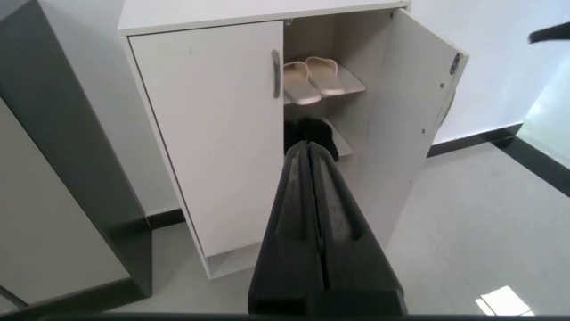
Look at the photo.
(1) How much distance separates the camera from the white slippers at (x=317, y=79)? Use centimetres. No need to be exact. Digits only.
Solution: 68
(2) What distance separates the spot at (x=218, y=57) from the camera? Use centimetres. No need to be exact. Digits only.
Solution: 46
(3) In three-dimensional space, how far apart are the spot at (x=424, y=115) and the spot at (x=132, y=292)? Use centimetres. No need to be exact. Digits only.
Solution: 85
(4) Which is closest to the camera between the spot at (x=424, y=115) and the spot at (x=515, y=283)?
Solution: spot at (x=424, y=115)
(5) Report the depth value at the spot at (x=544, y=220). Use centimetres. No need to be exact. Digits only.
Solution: 106
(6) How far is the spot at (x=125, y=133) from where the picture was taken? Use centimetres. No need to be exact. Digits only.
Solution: 78
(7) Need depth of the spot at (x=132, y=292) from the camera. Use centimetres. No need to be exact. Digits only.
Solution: 81
